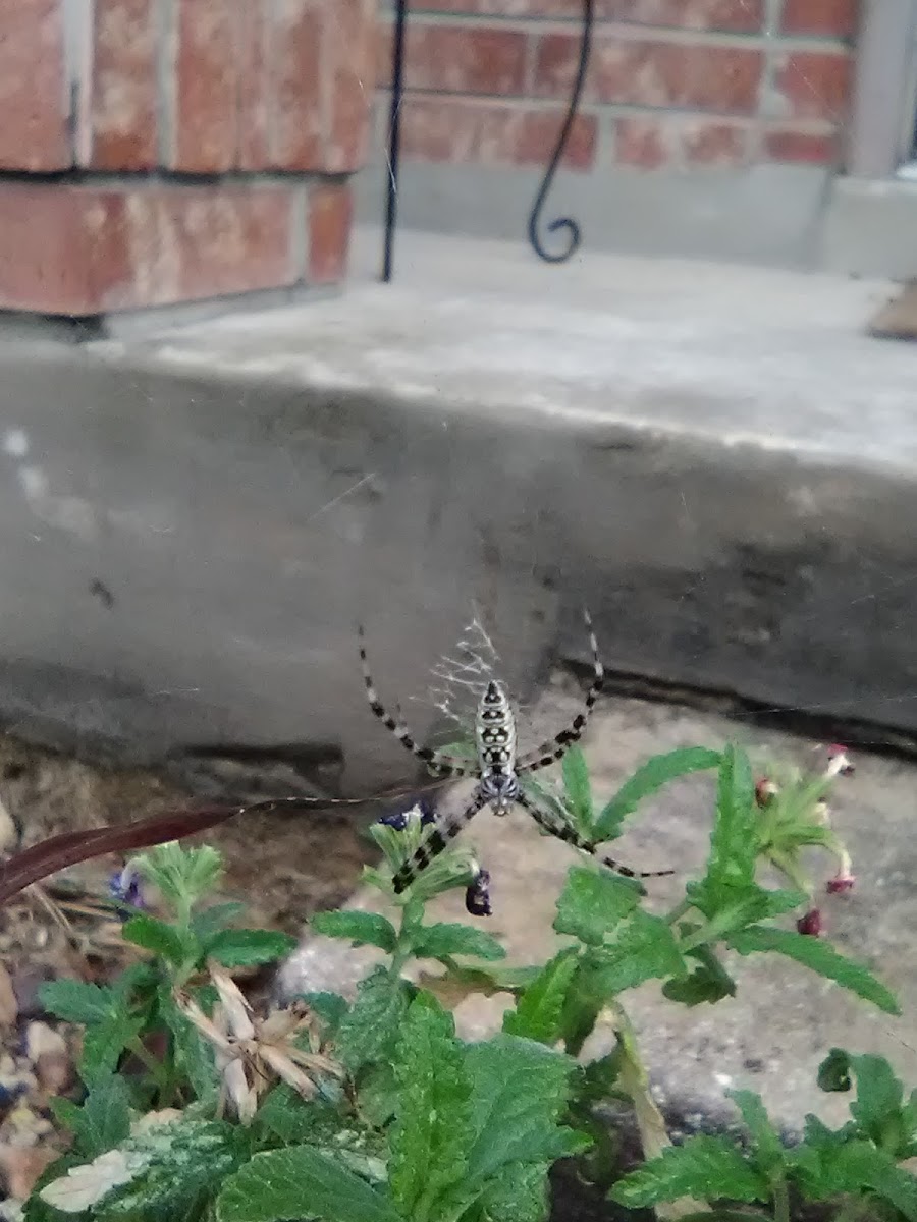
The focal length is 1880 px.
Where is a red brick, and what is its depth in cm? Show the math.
Position in the image: (654, 72)
Edges: (537, 62), (759, 81)
Size in pixels = √((759 − 537)² + (81 − 62)²) = 223 px
Physical size ≈ 19.0 cm
Distance from the camera = focal length × physical size ÷ size in pixels = 1880 × 19.0 ÷ 223 = 160.2 cm
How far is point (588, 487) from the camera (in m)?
0.923
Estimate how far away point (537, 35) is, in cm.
161.5
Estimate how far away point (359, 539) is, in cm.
97.2
